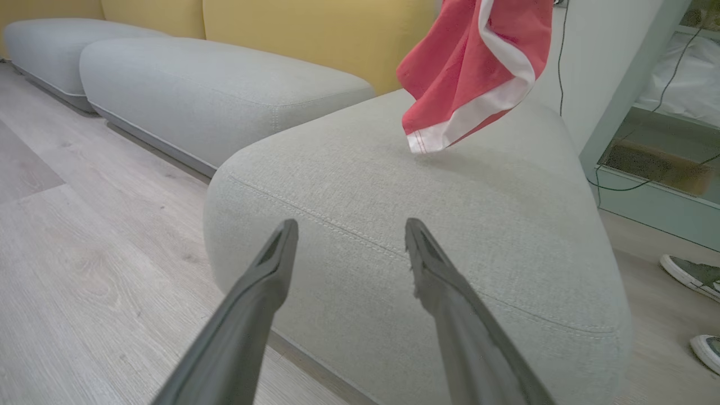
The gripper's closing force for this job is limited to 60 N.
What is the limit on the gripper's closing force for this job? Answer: The gripper's closing force is limited to 60 N.
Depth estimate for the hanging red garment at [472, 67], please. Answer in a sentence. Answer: It's roughly 29.8 cm from the lens.
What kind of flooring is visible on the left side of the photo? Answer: Light wood-look flooring
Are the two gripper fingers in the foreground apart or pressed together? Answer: The two gripper fingers are apart.
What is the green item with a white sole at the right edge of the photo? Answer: A shoe
